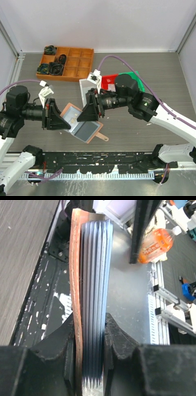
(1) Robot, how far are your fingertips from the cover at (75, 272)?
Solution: ~6 cm
